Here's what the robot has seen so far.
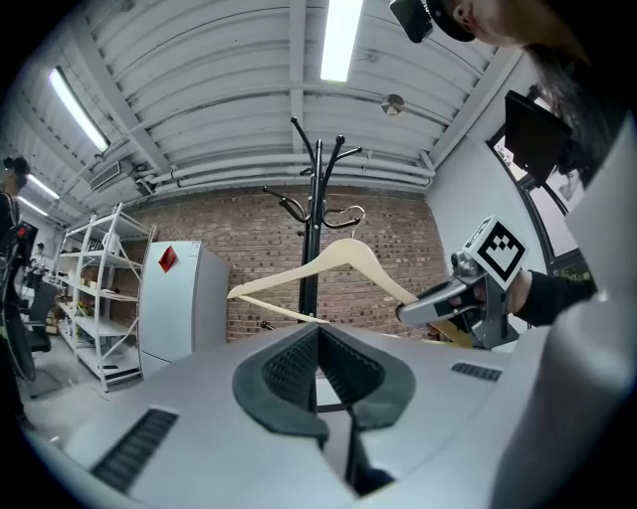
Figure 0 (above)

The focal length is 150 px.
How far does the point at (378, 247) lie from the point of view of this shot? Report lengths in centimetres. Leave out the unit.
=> 172
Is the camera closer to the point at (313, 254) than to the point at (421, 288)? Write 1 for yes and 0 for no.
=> 1
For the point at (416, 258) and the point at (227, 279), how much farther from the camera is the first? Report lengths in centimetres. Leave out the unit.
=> 38
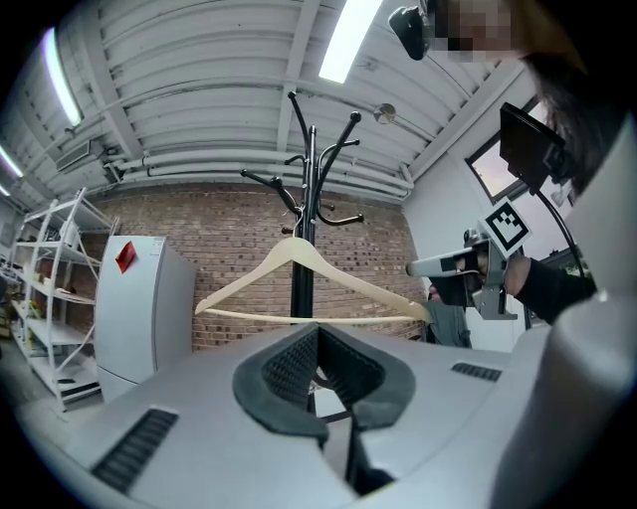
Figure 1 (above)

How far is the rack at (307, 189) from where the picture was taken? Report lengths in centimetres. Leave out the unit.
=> 35
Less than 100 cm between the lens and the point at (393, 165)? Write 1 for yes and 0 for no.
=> 0
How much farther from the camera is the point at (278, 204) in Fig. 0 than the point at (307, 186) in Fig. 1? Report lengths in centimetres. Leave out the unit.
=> 139
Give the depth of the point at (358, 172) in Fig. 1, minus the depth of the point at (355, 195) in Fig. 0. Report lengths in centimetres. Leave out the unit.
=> -30
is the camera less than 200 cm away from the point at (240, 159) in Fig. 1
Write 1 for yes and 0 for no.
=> 1
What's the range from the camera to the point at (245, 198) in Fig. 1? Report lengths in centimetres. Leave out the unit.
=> 156
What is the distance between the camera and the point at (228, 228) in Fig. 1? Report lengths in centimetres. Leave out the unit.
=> 139
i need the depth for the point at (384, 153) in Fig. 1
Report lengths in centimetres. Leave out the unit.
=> 182
